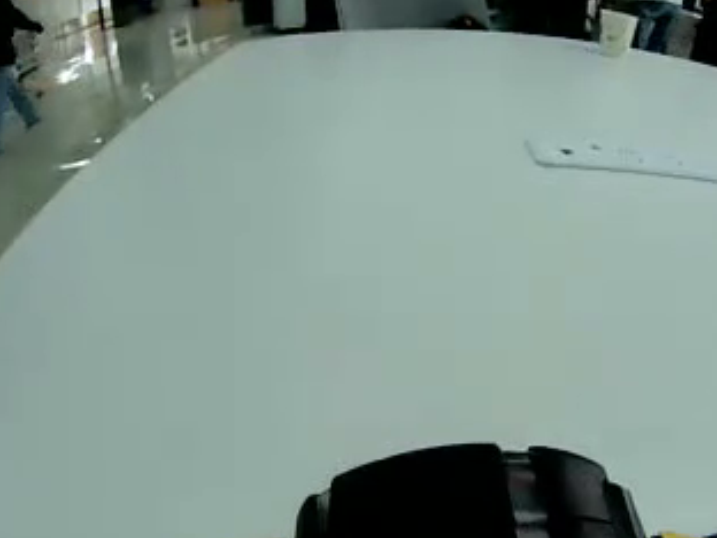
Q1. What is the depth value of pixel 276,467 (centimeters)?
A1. 18.8 cm

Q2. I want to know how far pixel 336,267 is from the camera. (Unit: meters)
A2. 0.288 m

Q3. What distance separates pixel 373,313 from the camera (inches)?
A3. 9.9 in

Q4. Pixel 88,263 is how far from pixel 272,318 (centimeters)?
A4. 18.4 cm

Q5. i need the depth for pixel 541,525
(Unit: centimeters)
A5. 7.2 cm

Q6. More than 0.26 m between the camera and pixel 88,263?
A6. Yes

